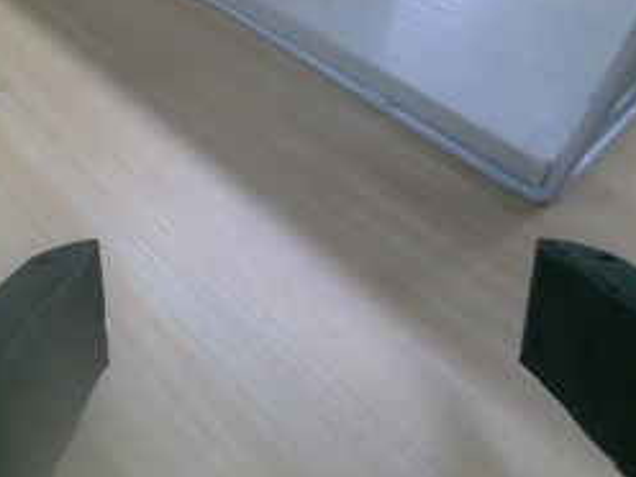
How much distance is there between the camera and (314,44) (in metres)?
0.183

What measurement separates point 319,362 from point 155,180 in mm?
75

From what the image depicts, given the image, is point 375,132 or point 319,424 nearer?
point 319,424

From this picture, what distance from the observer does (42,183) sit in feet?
0.539

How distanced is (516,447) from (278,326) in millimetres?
60

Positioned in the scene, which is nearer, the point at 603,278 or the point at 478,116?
the point at 603,278

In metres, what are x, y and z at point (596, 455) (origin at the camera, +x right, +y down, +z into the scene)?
(0.059, 0.046, 0.125)

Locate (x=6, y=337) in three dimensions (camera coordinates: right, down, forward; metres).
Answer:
(-0.038, 0.012, 0.065)

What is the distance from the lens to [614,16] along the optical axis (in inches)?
7.24

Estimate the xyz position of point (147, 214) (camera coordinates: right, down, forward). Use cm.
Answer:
(-5.0, -0.7, 15.8)

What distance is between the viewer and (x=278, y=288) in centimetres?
14.5

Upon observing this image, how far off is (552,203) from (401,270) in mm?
47

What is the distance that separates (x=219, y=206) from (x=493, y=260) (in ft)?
0.251

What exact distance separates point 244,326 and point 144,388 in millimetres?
28

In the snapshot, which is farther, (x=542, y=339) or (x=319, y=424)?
(x=319, y=424)

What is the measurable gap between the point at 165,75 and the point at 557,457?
0.532 feet

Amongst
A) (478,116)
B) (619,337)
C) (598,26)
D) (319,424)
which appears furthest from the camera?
(598,26)

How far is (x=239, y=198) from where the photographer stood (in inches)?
6.35

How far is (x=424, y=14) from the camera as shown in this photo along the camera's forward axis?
0.185 metres

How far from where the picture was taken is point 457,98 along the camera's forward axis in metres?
0.162

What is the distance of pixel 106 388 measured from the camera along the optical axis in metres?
0.130

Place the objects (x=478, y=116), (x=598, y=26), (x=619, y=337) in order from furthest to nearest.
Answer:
(x=598, y=26) → (x=478, y=116) → (x=619, y=337)

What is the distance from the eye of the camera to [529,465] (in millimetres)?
123
